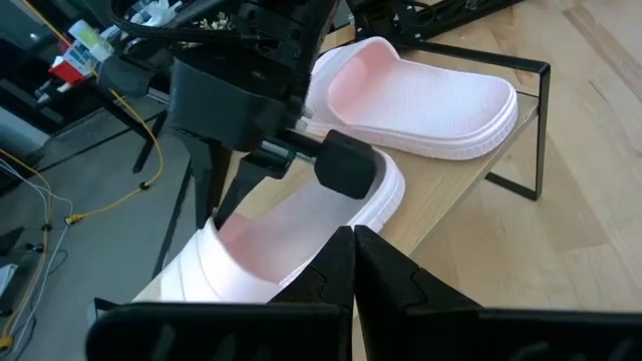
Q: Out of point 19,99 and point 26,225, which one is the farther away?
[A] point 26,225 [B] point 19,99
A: B
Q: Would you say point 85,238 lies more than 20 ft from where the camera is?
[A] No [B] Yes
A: A
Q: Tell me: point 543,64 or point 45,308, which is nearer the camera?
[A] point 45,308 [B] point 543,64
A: B
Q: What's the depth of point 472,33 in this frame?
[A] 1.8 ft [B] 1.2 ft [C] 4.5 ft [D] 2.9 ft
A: A
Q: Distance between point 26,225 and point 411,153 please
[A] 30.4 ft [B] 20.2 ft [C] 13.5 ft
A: C
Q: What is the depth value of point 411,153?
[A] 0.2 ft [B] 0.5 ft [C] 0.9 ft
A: C
